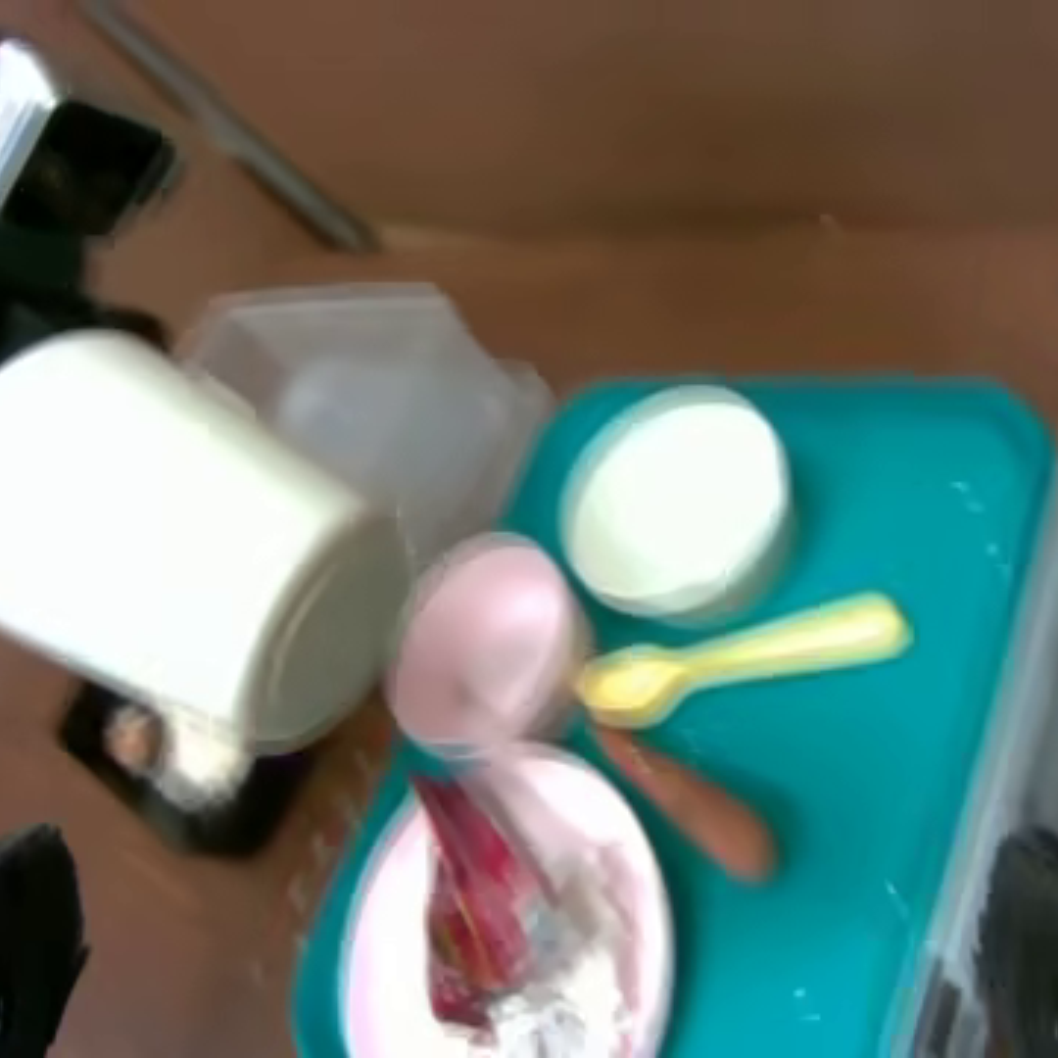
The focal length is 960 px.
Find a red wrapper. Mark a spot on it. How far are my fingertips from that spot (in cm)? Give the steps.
Where the fingertips would meet: at (527, 874), depth ≈ 9.5 cm
Red wrapper: at (489, 906), depth ≈ 42.6 cm
Ahead = object depth - fingertip depth = 42.6 - 9.5 = 33.1 cm
Right of the fingertips ≈ -1.8 cm
Down from the fingertips ≈ 13.6 cm
Distance = sqrt(ahead^2 + right^2 + down^2) = sqrt(33.1^2 + (-1.8)^2 + 13.6^2) = 35.8 cm
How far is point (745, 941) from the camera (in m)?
0.393
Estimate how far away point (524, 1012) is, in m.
0.398
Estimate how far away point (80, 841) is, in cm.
71.6
